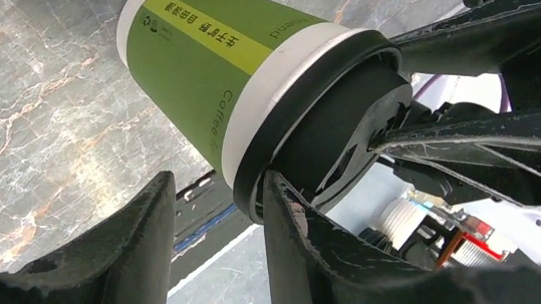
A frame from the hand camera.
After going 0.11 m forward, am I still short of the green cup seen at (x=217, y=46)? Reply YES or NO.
NO

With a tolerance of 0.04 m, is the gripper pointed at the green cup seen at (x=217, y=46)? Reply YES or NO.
YES

